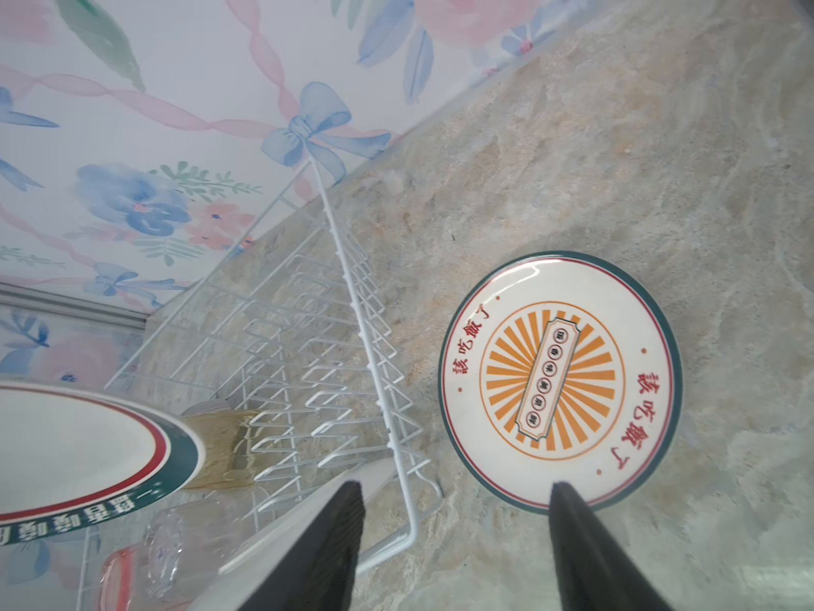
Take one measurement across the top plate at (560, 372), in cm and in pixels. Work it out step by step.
Actual span ≈ 18.0 cm
Edge pixels: (439, 390), (681, 371)
Apparent span = sqrt((681 - 439)^2 + (390 - 371)^2) = 243 px
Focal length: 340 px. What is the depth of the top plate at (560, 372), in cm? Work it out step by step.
Depth = focal length * actual span / apparent span = 340 * 18.0 / 243 = 25.2 cm
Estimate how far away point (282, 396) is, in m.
0.45
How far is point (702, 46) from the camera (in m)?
0.28
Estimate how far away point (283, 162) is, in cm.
50.0
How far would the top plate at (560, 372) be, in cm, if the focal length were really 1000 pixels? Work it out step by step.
Depth = focal length * actual span / apparent span = 1000 * 18.0 / 243 = 74.1 cm
